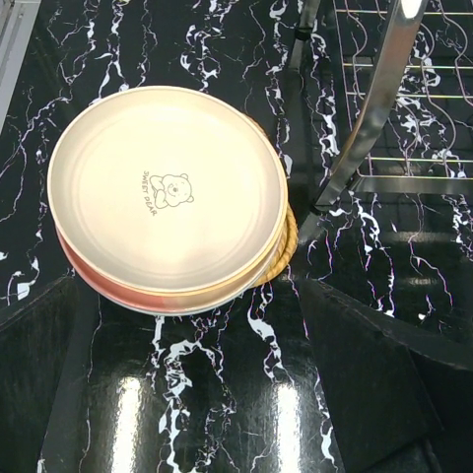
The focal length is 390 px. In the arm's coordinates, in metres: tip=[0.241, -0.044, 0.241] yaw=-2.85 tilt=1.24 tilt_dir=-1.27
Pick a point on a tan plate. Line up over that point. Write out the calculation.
Tan plate: at (168, 186)
Where the gripper would land: (199, 351)
Gap right in the image ≈ -0.028 m
Gap up in the image ≈ 0.134 m
Image right, in the arm's axes = (cos(yaw), sin(yaw)) = (cos(-2.85), sin(-2.85)) = (-0.958, -0.287)
Image up, in the arm's axes = (-sin(yaw), cos(yaw)) = (0.287, -0.958)
Move = gap right · image right + gap up · image up = -0.028 · (-0.958, -0.287) + 0.134 · (0.287, -0.958) = (0.065, -0.120) m
New position = tip + move = (0.241, -0.044) + (0.065, -0.120) = (0.306, -0.164) m
Distance to move = √(0.065² + (-0.120)²) = 0.136 m
Lined up to begin with (within 0.02 m)? 0.136 ≥ 0.02, so no
